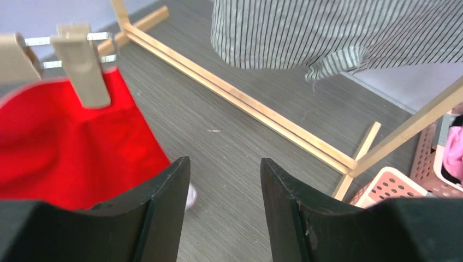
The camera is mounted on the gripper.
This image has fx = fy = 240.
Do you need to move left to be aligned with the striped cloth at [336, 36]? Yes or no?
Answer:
No
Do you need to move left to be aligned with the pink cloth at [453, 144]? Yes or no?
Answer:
No
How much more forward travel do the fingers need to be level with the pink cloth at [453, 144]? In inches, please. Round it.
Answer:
Roughly 6 inches
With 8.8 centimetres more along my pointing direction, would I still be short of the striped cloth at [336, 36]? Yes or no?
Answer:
Yes
